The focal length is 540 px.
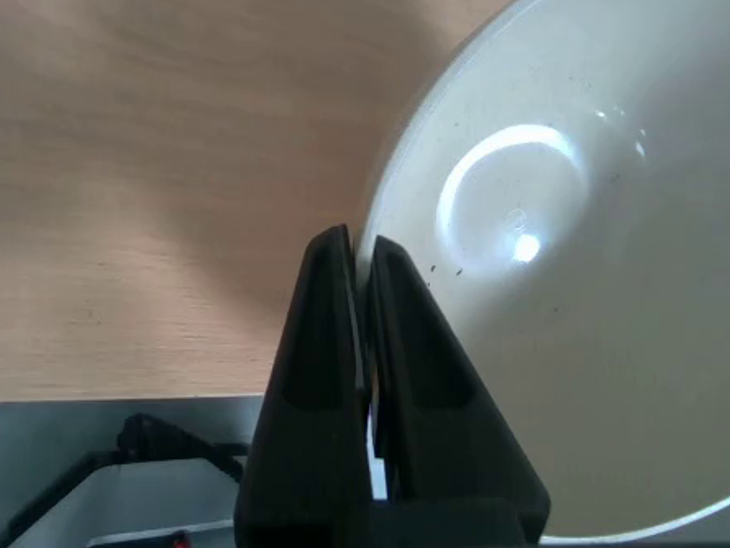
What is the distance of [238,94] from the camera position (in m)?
0.173

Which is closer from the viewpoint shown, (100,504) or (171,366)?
(171,366)

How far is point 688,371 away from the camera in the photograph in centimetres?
16.2

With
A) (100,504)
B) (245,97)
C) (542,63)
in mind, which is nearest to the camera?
(542,63)

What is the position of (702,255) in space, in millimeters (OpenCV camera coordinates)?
(98, -6, 164)

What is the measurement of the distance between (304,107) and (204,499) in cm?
67.2

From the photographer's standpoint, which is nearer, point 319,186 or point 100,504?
point 319,186

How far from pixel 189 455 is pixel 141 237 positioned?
64.4 cm

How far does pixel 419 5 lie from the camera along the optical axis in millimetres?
221

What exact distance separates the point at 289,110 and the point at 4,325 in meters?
0.111

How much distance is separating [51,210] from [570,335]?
0.508 feet

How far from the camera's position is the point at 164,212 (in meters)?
0.156

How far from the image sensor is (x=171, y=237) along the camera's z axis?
0.515ft

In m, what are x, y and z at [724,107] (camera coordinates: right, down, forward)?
(0.094, -0.044, 0.148)

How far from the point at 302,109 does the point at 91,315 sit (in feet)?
0.323

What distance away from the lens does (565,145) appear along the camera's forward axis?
159 millimetres

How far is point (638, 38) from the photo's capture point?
0.135 meters

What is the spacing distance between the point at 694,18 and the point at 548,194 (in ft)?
0.176

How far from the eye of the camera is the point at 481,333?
162 millimetres

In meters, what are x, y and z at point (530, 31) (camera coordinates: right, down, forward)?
(0.037, -0.055, 0.125)

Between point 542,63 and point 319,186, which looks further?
point 319,186

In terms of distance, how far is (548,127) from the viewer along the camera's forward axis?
6.04 inches

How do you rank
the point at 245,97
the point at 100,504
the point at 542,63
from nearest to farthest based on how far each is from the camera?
the point at 542,63, the point at 245,97, the point at 100,504
